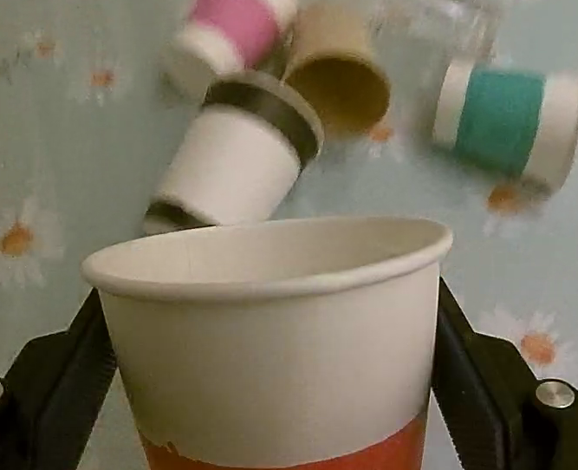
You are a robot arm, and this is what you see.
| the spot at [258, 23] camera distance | 0.338 m. |
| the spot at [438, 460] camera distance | 0.242 m. |
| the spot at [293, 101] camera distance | 0.278 m. |
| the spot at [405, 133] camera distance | 0.355 m. |
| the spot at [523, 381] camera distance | 0.086 m. |
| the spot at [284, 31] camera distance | 0.355 m. |
